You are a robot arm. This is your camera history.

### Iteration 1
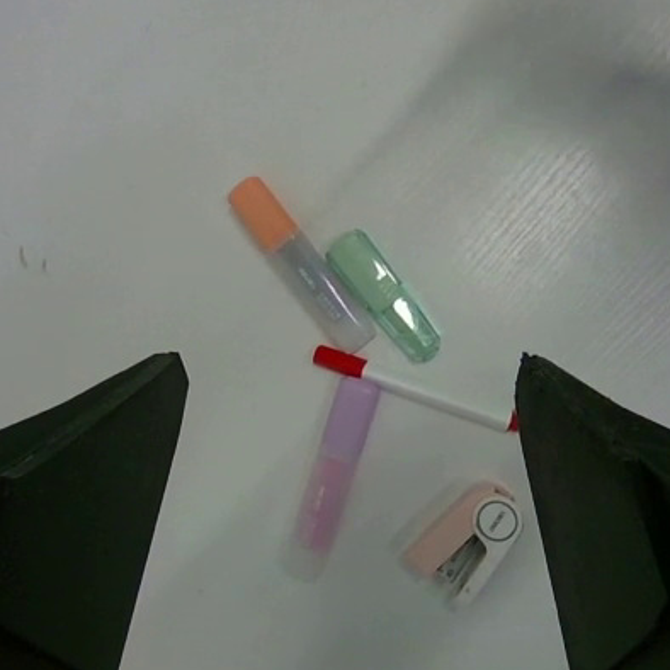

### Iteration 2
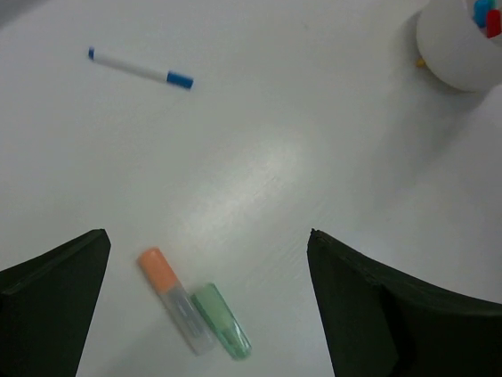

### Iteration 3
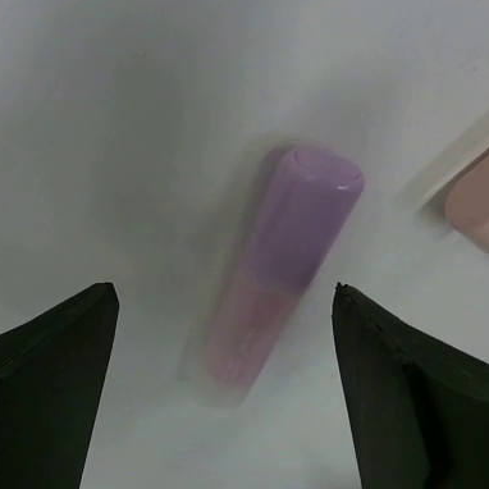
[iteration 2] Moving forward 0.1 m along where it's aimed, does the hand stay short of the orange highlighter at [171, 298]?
no
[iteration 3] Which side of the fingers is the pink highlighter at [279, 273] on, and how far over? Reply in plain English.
The off-center distance of the pink highlighter at [279, 273] from the gripper centerline is 0.018 m to the right.
